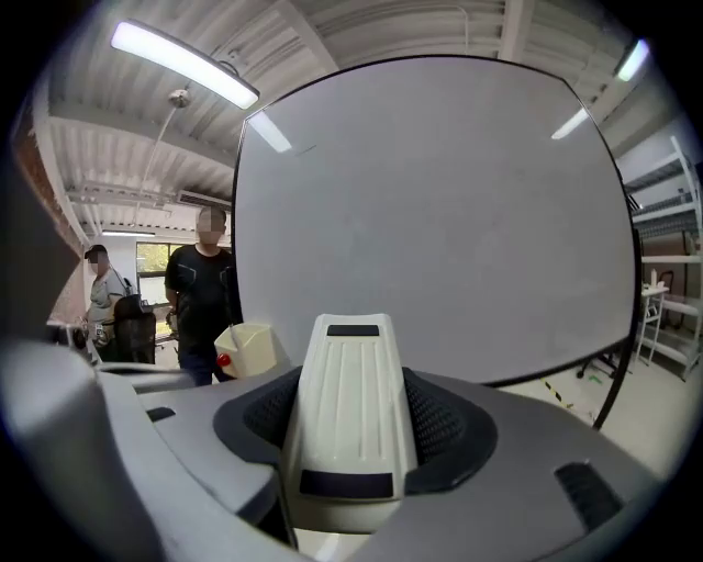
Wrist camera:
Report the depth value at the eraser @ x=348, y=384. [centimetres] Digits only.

7.6

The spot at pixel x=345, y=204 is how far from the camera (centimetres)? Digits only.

31.0

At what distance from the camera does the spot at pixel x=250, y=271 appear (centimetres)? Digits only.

40.8

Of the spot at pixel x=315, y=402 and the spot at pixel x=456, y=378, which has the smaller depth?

spot at pixel x=315, y=402

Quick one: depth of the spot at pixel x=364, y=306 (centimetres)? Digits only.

31.3

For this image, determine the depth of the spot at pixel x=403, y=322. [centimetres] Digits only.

29.1

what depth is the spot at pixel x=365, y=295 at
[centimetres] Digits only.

31.1

